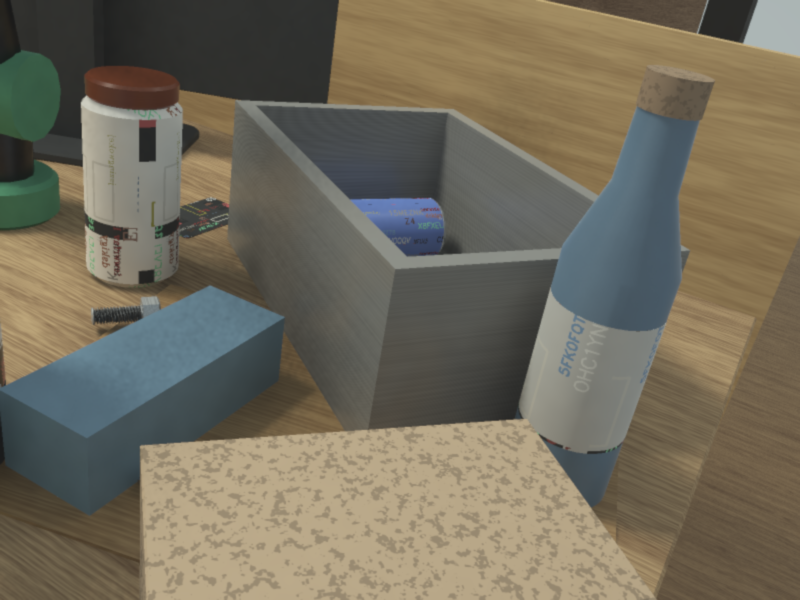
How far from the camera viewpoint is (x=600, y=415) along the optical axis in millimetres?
395

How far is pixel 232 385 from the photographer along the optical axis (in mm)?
444

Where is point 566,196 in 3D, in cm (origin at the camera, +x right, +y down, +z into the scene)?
(11.8, -7.3, 55.1)

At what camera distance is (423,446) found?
1.002 feet

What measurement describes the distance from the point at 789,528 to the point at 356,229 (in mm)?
1619

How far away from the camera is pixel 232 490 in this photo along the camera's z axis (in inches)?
10.52

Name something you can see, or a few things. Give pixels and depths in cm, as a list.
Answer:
- bottle (615, 288): 36.4 cm
- block (137, 394): 38.1 cm

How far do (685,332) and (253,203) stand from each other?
0.369 m

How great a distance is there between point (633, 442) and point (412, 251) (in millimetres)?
248

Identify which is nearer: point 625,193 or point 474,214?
point 625,193

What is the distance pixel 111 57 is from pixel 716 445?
1.671 m

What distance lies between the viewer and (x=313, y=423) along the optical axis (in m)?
0.459

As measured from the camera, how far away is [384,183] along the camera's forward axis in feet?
2.275

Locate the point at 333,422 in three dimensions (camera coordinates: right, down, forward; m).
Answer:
(-0.040, 0.073, 0.462)

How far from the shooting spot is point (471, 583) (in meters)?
0.247

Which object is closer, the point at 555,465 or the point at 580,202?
the point at 555,465

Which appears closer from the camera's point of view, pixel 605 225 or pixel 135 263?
pixel 605 225

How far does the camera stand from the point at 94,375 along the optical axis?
38.9 centimetres
